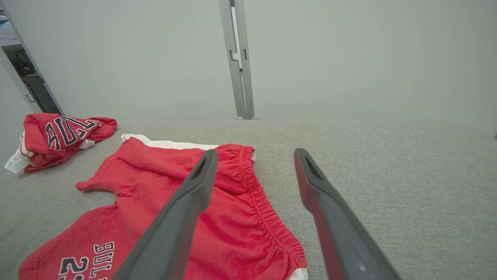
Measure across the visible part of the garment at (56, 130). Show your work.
True size ≈ 10.1 cm
Edges: (52, 113), (65, 161)
Apparent size = √((65 − 52)² + (161 − 113)²) = 50 px
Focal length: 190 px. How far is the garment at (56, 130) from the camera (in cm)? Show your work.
Distance = focal length × true size ÷ apparent size = 190 × 10.1 ÷ 50 = 38.4 cm
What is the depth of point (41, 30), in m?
0.780
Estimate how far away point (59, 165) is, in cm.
38.7
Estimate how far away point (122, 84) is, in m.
0.851
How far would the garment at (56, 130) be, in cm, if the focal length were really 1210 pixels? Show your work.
Distance = focal length × true size ÷ apparent size = 1210 × 10.1 ÷ 50 = 244.4 cm
